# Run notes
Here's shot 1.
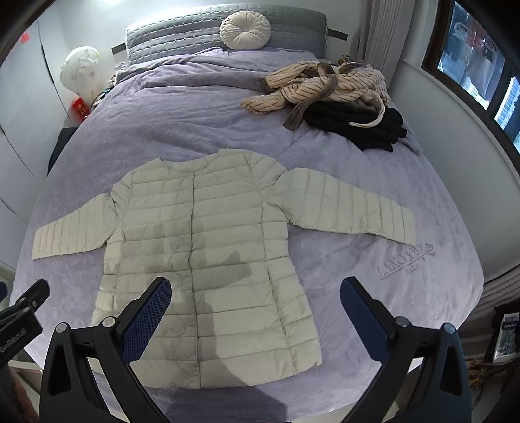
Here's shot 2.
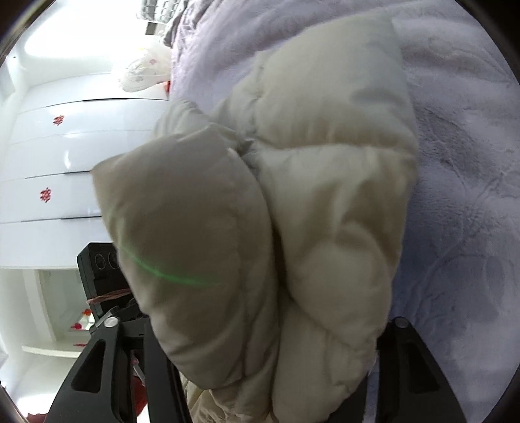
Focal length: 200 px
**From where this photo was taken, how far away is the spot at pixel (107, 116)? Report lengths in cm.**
Approximately 120.3 centimeters

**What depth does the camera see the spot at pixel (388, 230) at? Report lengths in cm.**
Approximately 6.6 centimeters

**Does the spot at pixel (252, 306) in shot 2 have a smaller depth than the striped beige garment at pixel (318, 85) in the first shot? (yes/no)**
Yes

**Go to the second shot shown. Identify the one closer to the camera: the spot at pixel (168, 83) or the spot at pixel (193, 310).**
The spot at pixel (193, 310)

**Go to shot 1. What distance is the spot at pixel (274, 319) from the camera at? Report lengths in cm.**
Approximately 29.0 centimeters

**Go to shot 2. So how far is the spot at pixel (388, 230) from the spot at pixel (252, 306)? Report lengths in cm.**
Approximately 6.1 centimeters

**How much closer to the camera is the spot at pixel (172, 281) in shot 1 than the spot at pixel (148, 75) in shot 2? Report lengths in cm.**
84.0 centimeters

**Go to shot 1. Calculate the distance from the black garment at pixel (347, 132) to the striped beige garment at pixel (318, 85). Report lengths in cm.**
Approximately 18.1 centimeters

